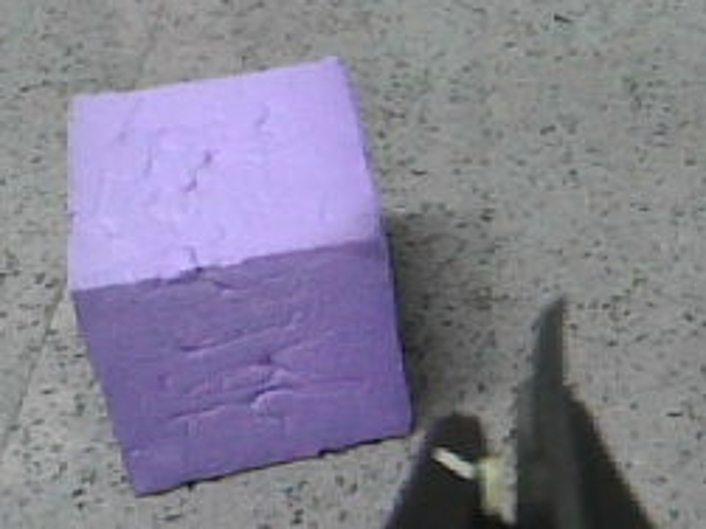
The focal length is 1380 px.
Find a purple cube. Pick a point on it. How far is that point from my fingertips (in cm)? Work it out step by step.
Where the fingertips would meet: pixel (521, 516), depth ≈ 11.7 cm
Purple cube: pixel (229, 251), depth ≈ 25.8 cm
Forward = object depth − fingertip depth = 25.8 − 11.7 = 14.1 cm
Right of the fingertips ≈ -5.1 cm
Down from the fingertips ≈ -1.0 cm
Straight-line distance = √(forward² + right² + down²) = √(14.1² + (-5.1)² + (-1.0)²) = 15.0 cm
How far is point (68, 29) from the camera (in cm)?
42.5
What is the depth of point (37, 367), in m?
0.317
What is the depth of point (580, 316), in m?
0.318
